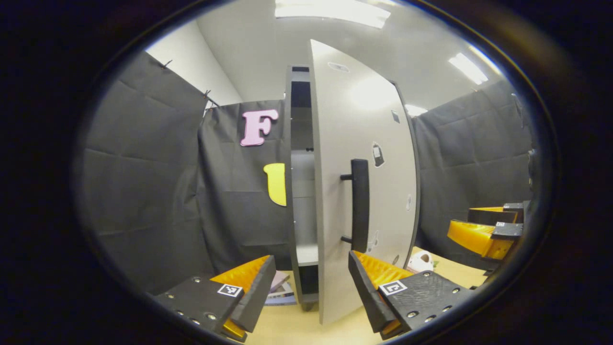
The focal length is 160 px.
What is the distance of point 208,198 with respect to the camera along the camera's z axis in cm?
92.9

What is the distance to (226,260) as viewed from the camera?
0.890 m

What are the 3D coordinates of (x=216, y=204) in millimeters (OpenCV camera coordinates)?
(-626, 240, 907)

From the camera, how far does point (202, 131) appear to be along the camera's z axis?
0.938 m

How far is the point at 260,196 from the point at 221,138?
0.563 meters

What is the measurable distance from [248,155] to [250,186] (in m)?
0.237

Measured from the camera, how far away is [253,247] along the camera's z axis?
906 mm

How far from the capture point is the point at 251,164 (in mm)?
960

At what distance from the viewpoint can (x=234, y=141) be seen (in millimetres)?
973

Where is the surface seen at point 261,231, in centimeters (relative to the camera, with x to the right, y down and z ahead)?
(-30.1, 42.8, 91.7)

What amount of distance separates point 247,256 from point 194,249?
44.2 cm

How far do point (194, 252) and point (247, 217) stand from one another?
23.61 inches

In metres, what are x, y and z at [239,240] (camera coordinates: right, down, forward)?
(-0.477, 0.526, 0.906)

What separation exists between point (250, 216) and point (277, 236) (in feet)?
0.766

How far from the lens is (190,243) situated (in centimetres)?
78.5

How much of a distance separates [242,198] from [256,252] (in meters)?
0.445

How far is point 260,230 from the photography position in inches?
36.13

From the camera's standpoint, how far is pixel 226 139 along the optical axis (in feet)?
3.167
